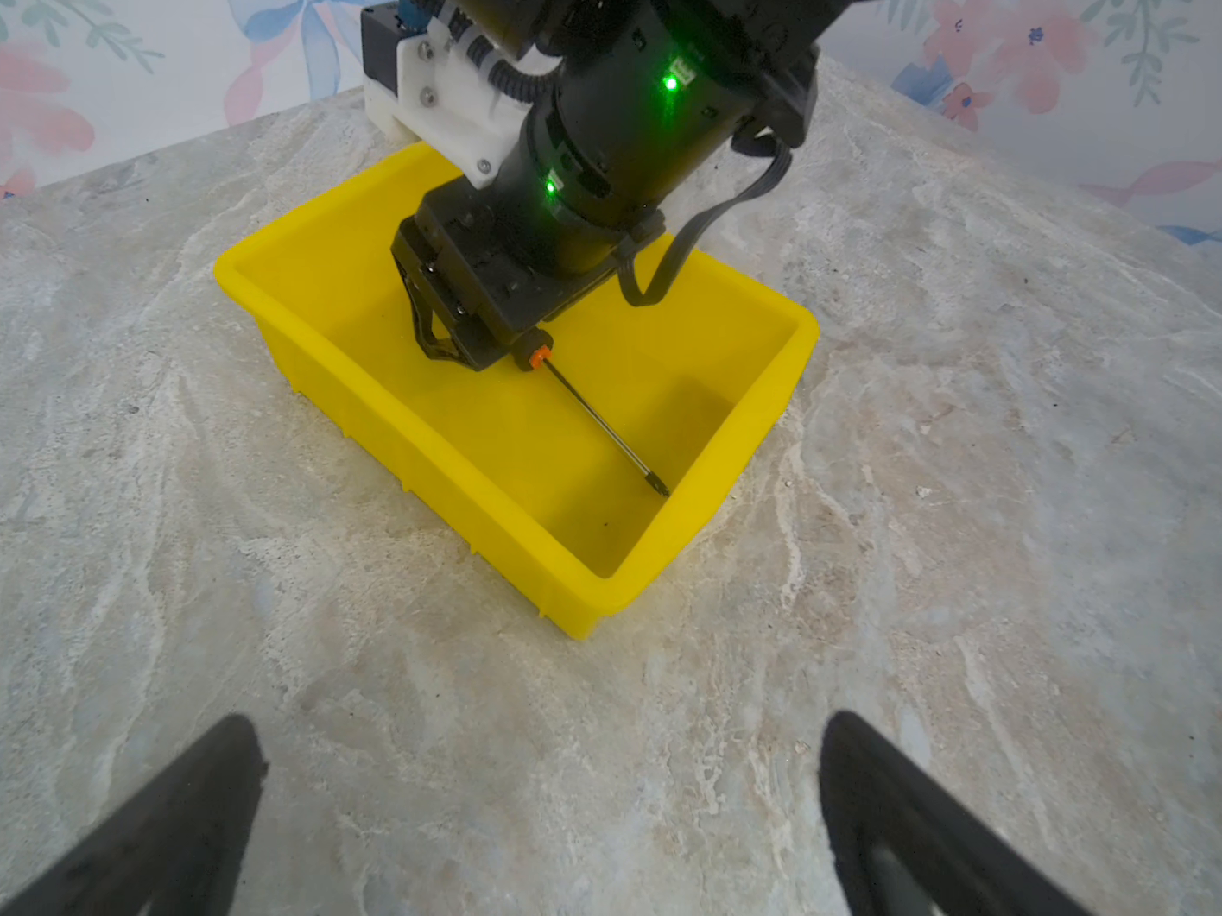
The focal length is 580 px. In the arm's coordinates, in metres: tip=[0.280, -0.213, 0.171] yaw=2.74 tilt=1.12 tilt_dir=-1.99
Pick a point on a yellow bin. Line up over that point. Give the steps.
Yellow bin: pixel (688, 370)
Where the gripper would land: (520, 827)
Offset right in the image ≈ 0.095 m
Offset up in the image ≈ 0.206 m
Image right, in the arm's axes = (cos(yaw), sin(yaw)) = (cos(2.74), sin(2.74)) = (-0.920, 0.391)
Image up, in the arm's axes = (-sin(yaw), cos(yaw)) = (-0.391, -0.920)
Move = offset right × image right + offset up × image up = 0.095 × (-0.920, 0.391) + 0.206 × (-0.391, -0.920) = (-0.168, -0.152) m
Target = tip + move = (0.280, -0.213) + (-0.168, -0.152) = (0.112, -0.365) m
Length of the move = √((-0.168)² + (-0.152)²) = 0.227 m
Lined up before the move (within 0.02 m)? 0.227 ≥ 0.02, so no
